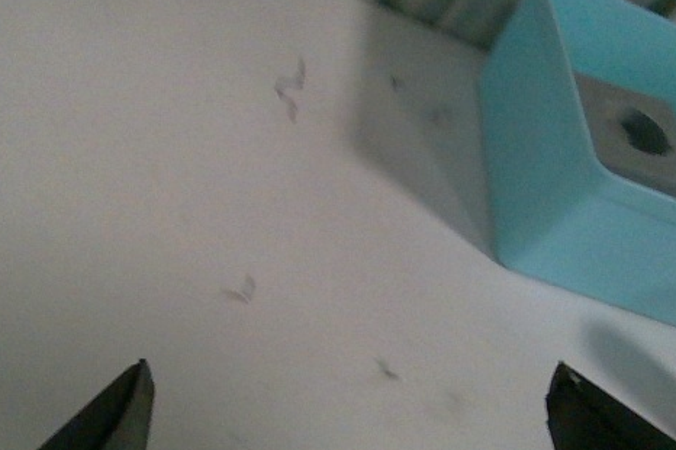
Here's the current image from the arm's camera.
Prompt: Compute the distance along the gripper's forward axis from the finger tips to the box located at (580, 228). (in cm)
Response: Looks like 23.4 cm.

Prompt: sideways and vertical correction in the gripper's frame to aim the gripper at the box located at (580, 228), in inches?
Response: The gripper should go 6.8 in right and 3.8 in down.

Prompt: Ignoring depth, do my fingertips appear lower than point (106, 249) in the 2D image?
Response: Yes.

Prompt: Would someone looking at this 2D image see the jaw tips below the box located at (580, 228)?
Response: Yes.

